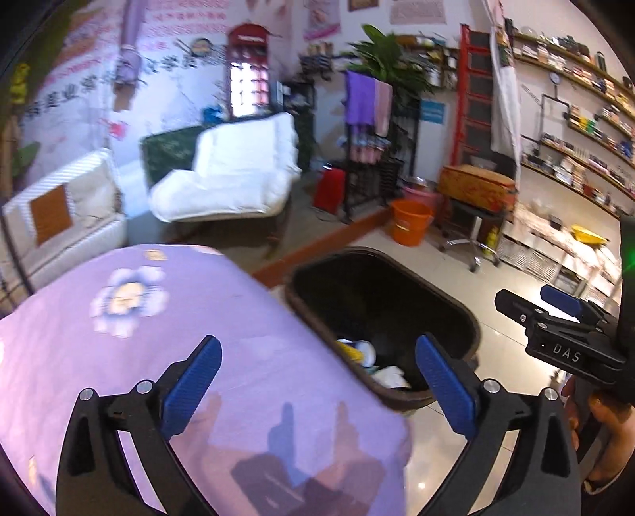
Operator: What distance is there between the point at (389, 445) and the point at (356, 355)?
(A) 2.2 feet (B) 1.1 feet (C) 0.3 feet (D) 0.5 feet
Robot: (B) 1.1 feet
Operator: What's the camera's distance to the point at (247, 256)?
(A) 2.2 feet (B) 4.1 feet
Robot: (B) 4.1 feet
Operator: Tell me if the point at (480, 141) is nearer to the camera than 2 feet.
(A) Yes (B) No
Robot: (B) No
